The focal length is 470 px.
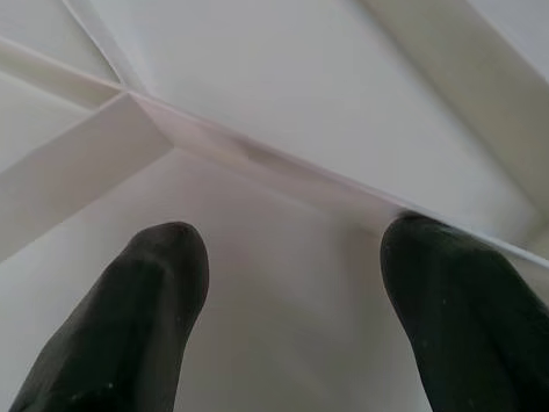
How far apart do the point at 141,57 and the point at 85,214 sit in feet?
0.162

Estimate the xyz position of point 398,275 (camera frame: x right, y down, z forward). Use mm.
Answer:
(25, 14, 94)

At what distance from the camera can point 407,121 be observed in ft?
0.432

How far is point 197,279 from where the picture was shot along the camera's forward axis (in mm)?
93

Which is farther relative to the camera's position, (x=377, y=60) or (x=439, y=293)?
(x=377, y=60)

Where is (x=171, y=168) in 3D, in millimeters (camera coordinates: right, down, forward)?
(-28, -10, 125)

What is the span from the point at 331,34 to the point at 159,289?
11.1 cm

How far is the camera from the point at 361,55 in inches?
5.71

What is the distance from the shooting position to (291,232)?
117 mm

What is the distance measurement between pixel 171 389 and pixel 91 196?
2.60 inches

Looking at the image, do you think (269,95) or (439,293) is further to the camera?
(269,95)

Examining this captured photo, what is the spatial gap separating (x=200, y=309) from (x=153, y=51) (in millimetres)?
82

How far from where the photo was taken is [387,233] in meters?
0.098

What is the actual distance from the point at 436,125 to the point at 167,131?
74 mm

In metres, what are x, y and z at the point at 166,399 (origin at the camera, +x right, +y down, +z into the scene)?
(-0.017, 0.031, 0.073)

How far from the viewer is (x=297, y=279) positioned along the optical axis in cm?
11.3

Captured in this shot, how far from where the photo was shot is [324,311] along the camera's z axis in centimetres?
10.8

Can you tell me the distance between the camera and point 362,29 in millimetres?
150

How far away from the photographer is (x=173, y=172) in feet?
0.409

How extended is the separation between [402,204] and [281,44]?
0.068 metres

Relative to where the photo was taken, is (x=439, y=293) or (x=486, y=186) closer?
(x=439, y=293)
